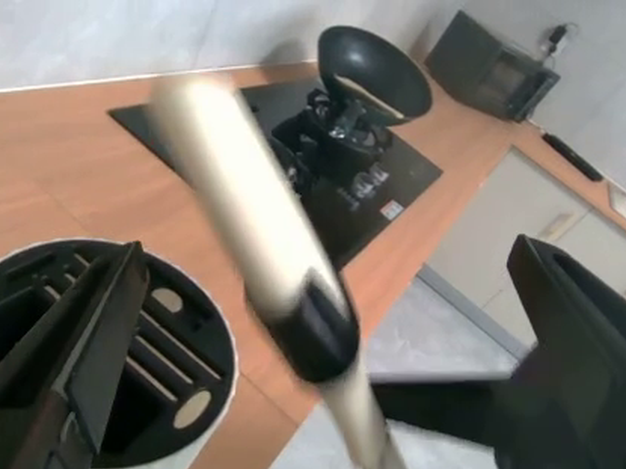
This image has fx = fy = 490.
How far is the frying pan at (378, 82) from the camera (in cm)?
104.5
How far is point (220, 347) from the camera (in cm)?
28.8
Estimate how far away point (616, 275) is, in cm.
168.6
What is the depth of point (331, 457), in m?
1.502
